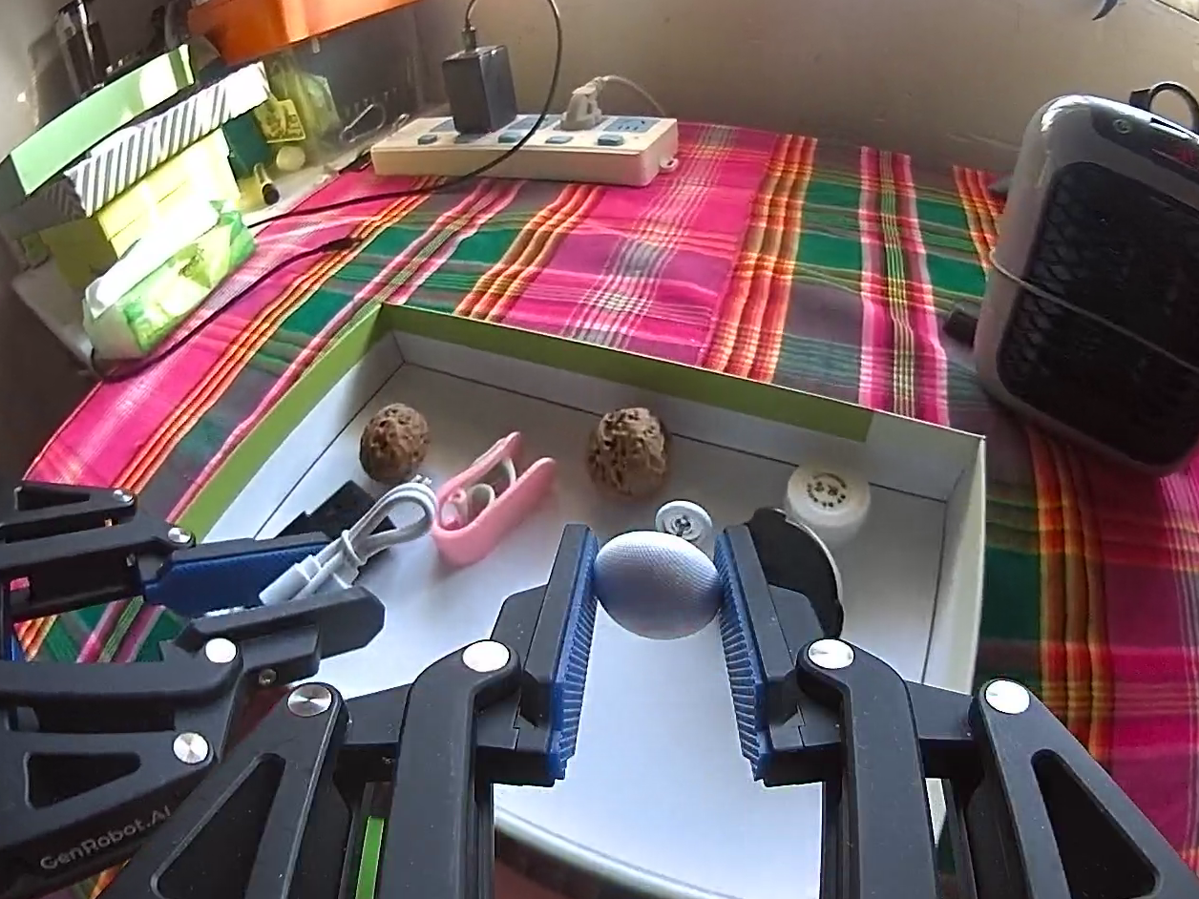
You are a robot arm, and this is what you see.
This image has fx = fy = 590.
[request] Along the viewing direction, how far away is the walnut at <630, 450> (inches)? Use a full sentence.
[reply] The camera is separated from the walnut at <630, 450> by 7.1 in.
[request] Along the viewing direction, how far away is the large pink clip (inches)? Use a full sentence.
[reply] The camera is separated from the large pink clip by 7.6 in.
[request] Quick check: width of the walnut at <630, 450> (inches)? Use a full sentence.
[reply] A gripper closing on the walnut at <630, 450> needs an opening of about 1.0 in.
